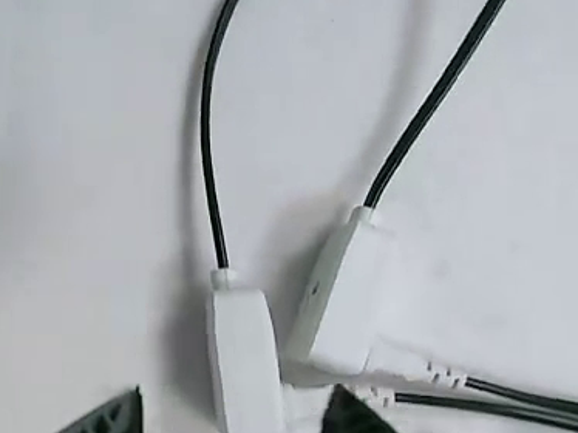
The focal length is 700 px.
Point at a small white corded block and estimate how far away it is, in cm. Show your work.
Pixel: (246, 362)
Edge pixels: (211, 363), (277, 356)
Span in the image = sqrt((277 - 211)**2 + (363 - 356)**2) = 66 px
Real span ~ 2.1 cm
Depth = focal length * real span / span in the image = 700 * 2.1 / 66 = 22.3 cm
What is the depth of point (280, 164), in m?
0.254
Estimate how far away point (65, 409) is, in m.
0.245
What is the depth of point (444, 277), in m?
0.251
